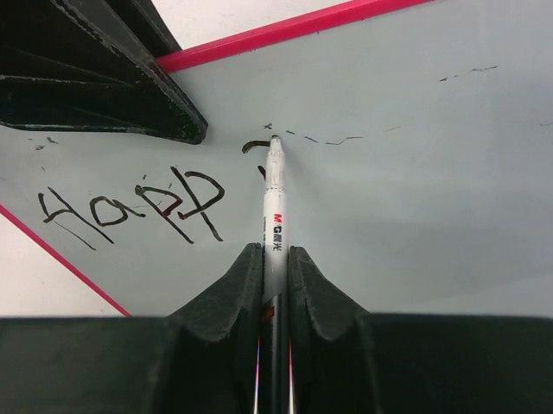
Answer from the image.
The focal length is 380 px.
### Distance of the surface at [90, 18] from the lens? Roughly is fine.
12 centimeters.

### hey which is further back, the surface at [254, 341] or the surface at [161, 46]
The surface at [161, 46].

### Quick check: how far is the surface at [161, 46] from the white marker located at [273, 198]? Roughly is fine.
8 centimeters.

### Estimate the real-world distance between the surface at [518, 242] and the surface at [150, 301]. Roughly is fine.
25 centimeters.

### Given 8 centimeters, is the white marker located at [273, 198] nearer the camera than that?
No.

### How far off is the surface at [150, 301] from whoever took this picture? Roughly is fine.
29 centimeters.

